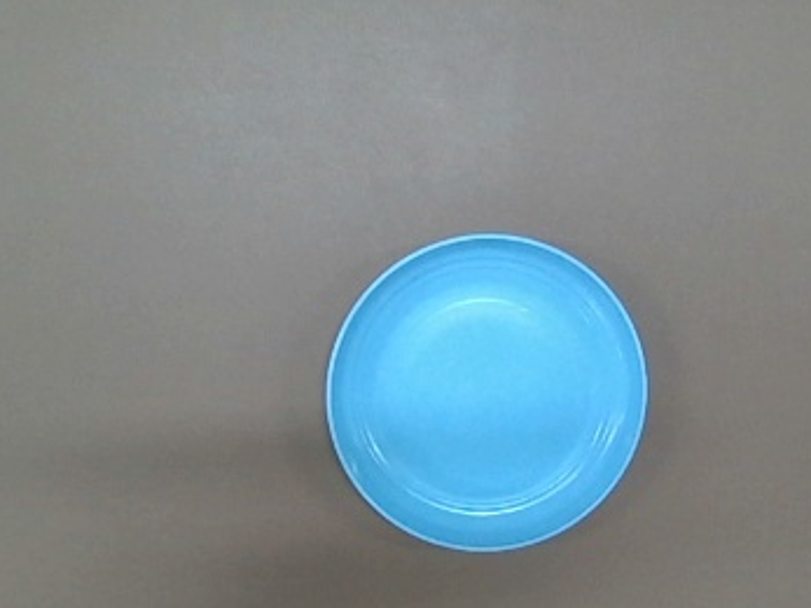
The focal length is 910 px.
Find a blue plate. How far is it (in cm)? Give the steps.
Pixel: (487, 391)
Opposite edges: (326, 392), (648, 392)
Span in the image = 648 - 326 = 322 px
True span ≈ 19.8 cm
Distance = focal length · true span / span in the image = 910 · 19.8 / 322 = 56.0 cm
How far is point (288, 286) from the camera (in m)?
0.561
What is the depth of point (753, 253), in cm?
57.4
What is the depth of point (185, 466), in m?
0.578
